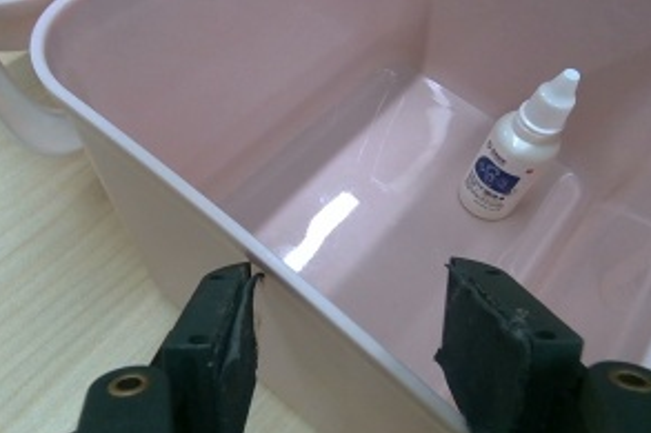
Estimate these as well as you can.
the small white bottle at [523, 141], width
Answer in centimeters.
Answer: 2.8 cm or so.
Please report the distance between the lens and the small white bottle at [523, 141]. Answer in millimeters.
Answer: Looks like 208 mm.
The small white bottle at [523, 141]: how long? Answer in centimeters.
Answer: Estimated 8.2 cm.
